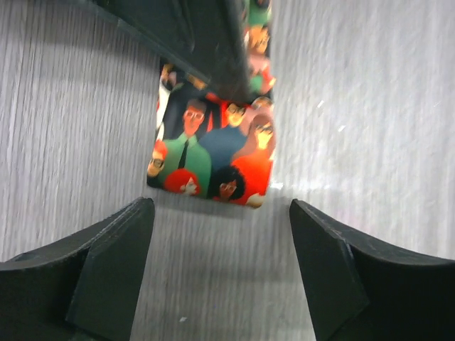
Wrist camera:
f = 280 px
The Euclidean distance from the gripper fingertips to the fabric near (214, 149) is 33 millimeters.
